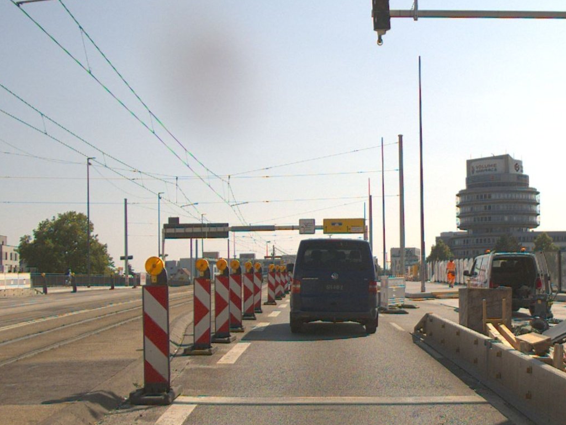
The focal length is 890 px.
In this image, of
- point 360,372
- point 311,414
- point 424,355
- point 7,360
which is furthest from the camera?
point 424,355

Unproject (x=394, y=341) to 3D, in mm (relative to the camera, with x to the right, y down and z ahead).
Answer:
(2141, 2355, 16965)

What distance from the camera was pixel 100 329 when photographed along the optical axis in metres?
19.1

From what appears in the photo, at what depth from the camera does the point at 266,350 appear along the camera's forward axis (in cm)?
1522

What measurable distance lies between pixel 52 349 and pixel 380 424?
8.46 m

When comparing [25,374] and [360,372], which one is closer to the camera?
[25,374]

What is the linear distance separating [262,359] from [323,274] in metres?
4.42

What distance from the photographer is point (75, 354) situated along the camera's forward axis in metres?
13.6

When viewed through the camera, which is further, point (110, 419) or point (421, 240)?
point (421, 240)

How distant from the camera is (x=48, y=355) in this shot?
13651mm

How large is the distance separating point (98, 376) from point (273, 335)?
7.81 metres

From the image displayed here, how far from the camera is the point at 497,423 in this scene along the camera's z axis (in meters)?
8.26

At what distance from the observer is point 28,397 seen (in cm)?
912

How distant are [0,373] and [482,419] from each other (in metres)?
6.22

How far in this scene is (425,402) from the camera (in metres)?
9.56

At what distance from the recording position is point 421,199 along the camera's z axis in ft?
156

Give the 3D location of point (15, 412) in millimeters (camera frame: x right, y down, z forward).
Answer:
(-2436, 1744, 8358)

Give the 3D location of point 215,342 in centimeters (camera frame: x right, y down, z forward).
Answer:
(-124, 227, 1649)

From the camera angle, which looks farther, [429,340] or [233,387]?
[429,340]

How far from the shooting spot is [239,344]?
642 inches

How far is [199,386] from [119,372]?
1.12 m

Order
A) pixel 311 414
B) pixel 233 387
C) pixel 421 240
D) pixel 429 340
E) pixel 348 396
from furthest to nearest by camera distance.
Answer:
pixel 421 240 > pixel 429 340 > pixel 233 387 > pixel 348 396 > pixel 311 414

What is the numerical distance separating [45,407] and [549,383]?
188 inches
